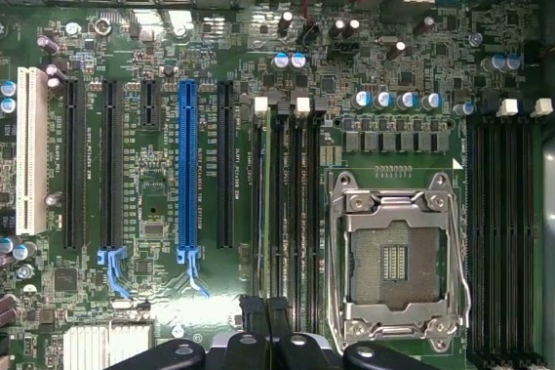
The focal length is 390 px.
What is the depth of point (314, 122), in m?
0.210
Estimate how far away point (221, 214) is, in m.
0.211
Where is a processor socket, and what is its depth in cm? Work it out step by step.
Pixel: (393, 255)
Endpoints: (397, 337), (398, 189)
Size in the image = sqrt((398 - 397)**2 + (337 - 189)**2) = 148 px
Physical size ~ 8.3 cm
Depth = focal length * physical size / size in the image = 390 * 8.3 / 148 = 21.9 cm
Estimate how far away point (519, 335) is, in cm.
21.9
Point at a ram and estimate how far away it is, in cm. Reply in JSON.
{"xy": [267, 211], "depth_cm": 21.0}
